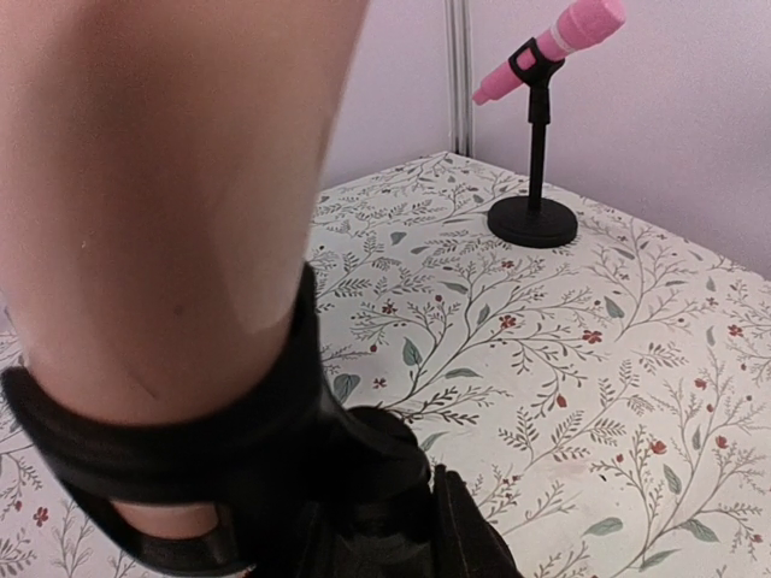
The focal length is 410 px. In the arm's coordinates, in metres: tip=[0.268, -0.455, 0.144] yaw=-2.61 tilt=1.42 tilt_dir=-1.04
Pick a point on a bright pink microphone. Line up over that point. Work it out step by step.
Bright pink microphone: at (587, 23)
Going straight down, the gripper lands at: (383, 491)
Error right in the picture ≈ 0.188 m
Error up in the picture ≈ 0.310 m
Picture right, in the arm's axes = (cos(yaw), sin(yaw)) = (cos(-2.61), sin(-2.61)) = (-0.862, -0.507)
Picture up, in the arm's axes = (-sin(yaw), cos(yaw)) = (0.507, -0.862)
Move = error right · picture right + error up · picture up = 0.188 · (-0.862, -0.507) + 0.310 · (0.507, -0.862) = (-0.005, -0.363) m
Target = tip + move = (0.268, -0.455) + (-0.005, -0.363) = (0.263, -0.818) m
Distance to move = √((-0.005)² + (-0.363)²) = 0.363 m
Lined up already (within 0.02 m)? 0.363 ≥ 0.02, so no
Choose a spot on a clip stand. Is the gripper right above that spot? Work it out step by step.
Clip stand: at (534, 222)
Going straight down, the gripper lands at: (383, 491)
Error right in the picture ≈ 0.171 m
Error up in the picture ≈ 0.366 m
Picture right, in the arm's axes = (cos(yaw), sin(yaw)) = (cos(-2.61), sin(-2.61)) = (-0.862, -0.507)
Picture up, in the arm's axes = (-sin(yaw), cos(yaw)) = (0.507, -0.862)
Move = error right · picture right + error up · picture up = 0.171 · (-0.862, -0.507) + 0.366 · (0.507, -0.862) = (0.038, -0.402) m
Target = tip + move = (0.268, -0.455) + (0.038, -0.402) = (0.306, -0.857) m
Distance to move = √(0.038² + (-0.402)²) = 0.404 m
Lined up (within 0.02 m)? 0.404 ≥ 0.02, so no
